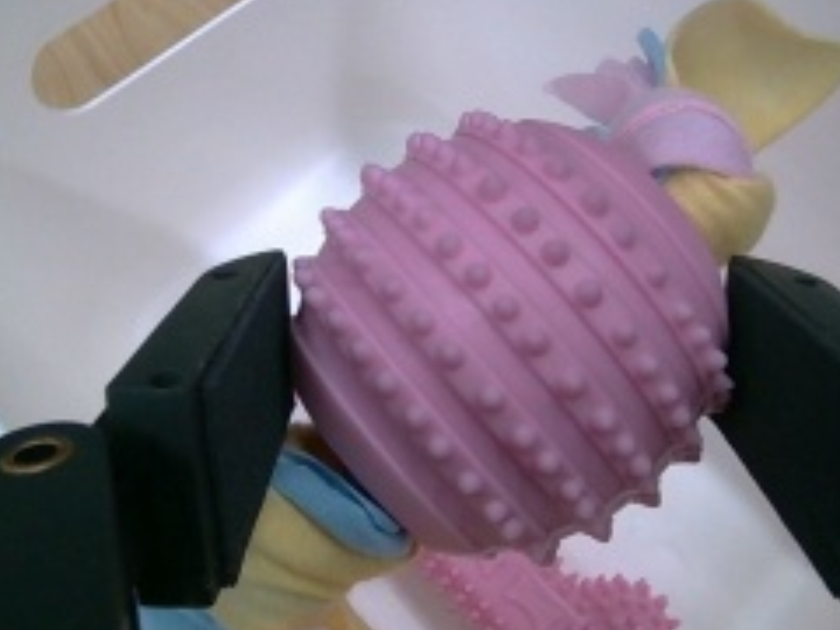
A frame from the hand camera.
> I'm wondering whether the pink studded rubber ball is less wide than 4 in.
yes
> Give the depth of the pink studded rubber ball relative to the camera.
It's roughly 3.2 in from the lens.
